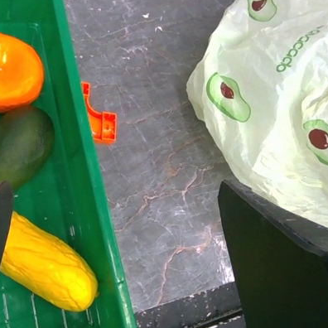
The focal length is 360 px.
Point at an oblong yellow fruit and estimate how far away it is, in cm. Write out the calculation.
Position in the image: (48, 262)
Endpoints: (32, 291), (63, 241)
Apparent size = sqrt((63 - 32)^2 + (291 - 241)^2) = 59 px
Real size: about 4.8 cm
Distance from the camera = focal length * real size / apparent size = 360 * 4.8 / 59 = 29.3 cm
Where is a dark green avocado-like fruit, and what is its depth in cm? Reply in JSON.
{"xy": [15, 146], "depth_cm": 31.4}
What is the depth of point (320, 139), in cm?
35.2
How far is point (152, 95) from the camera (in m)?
0.444
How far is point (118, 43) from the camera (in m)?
0.452
